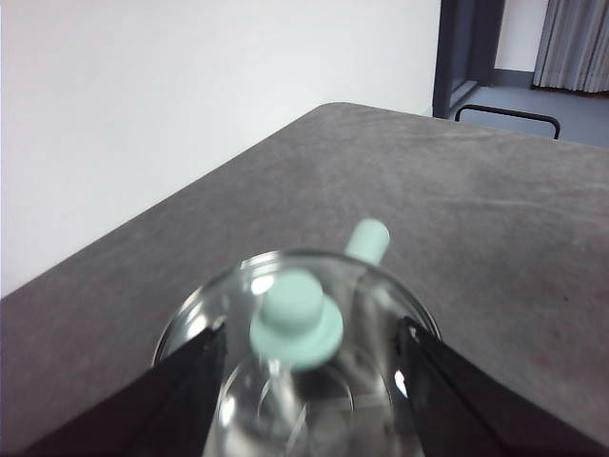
Query: distance from camera to the lid at pixel [296, 319]? (Unit: mm)
Result: The depth is 217 mm.
Query: Let me know how far beyond point [91, 432] point [92, 362] sits along the viewing direction. (Unit: mm)
Result: 350 mm, approximately.
Query: At what distance from the camera does point [245, 74] appear? (Unit: mm)
Result: Its depth is about 726 mm.
Query: Who is nearer to the camera, point [130, 121] or point [11, 91]?
Result: Looks like point [11, 91].
Query: How far from the camera would you say point [135, 416] is? (Unit: mm)
Result: Looks like 77 mm.
Query: I'm wondering how far point [130, 121] is from the lid at pixel [296, 319]. (Unit: mm)
Result: Around 469 mm.
